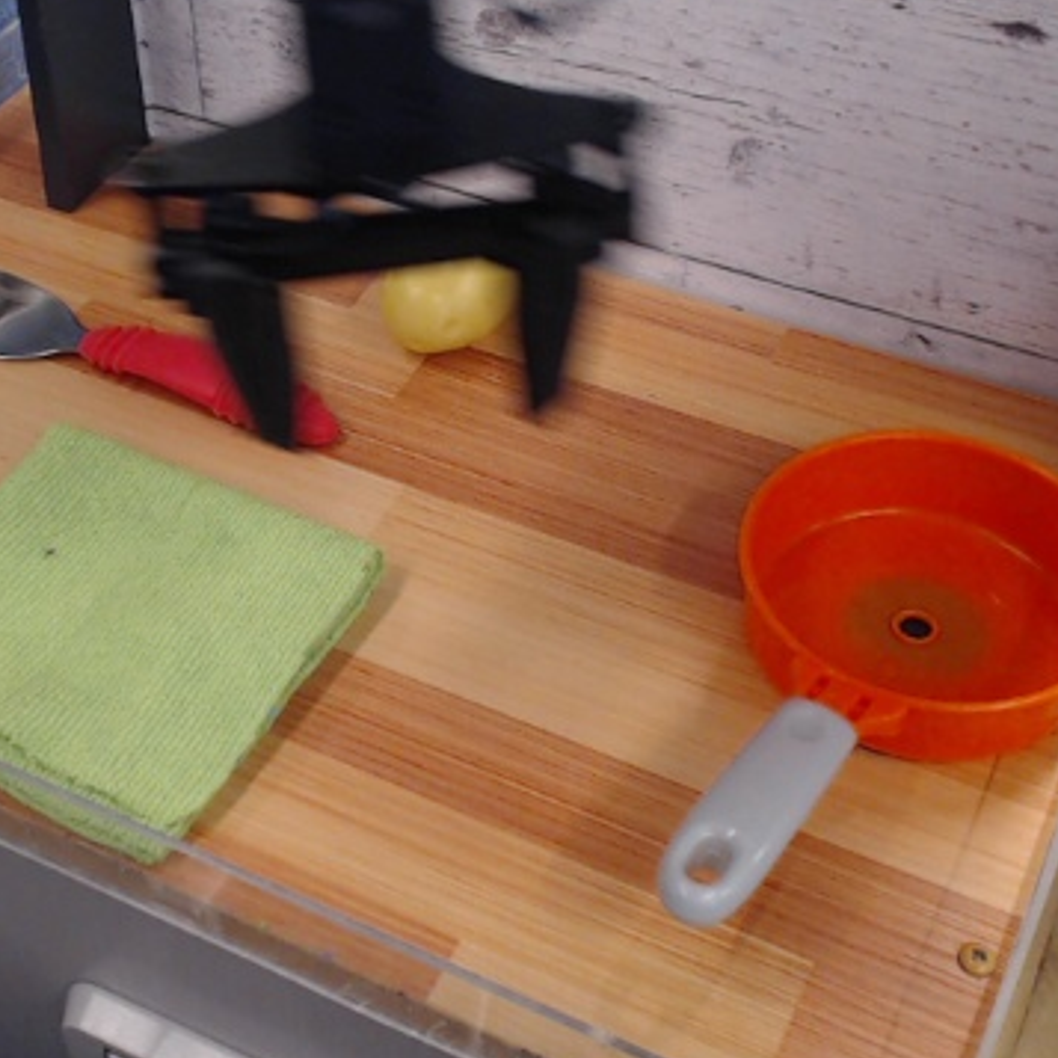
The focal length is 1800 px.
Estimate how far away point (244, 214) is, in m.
0.369
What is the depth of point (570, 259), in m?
0.356
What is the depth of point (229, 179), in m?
0.347
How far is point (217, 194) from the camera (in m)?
0.363
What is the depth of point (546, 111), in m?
0.353
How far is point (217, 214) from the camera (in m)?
0.357
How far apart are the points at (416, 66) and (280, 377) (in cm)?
7.7
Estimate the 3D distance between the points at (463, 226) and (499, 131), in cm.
2.1
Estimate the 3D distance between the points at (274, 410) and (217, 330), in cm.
2.4
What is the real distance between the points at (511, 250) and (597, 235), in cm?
1.9
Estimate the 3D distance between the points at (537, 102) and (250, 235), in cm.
6.3
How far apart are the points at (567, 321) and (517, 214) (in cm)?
2.4
